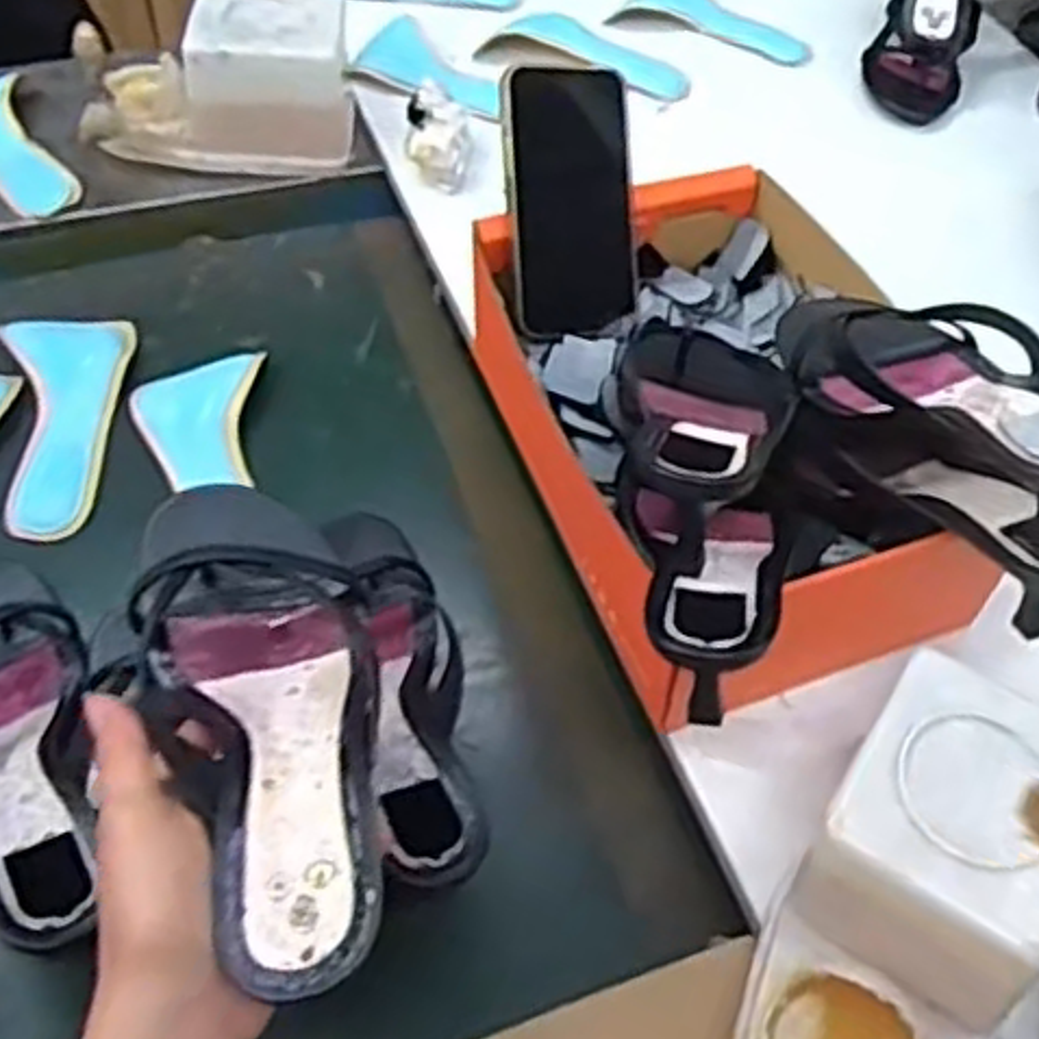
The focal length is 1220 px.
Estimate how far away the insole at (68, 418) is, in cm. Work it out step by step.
Opposite edges: (63, 321), (63, 540)
True span across the view ≈ 13.7 cm
Apparent span = 540 − 321 = 219 px
Depth = focal length × true span / apparent span = 1220 × 13.7 / 219 = 76.3 cm
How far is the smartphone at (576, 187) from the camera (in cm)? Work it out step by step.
Opposite edges: (561, 65), (576, 336)
True span across the view ≈ 16.1 cm
Apparent span = √((576 − 561)² + (336 − 65)²) = 271 px
Depth = focal length × true span / apparent span = 1220 × 16.1 / 271 = 72.5 cm
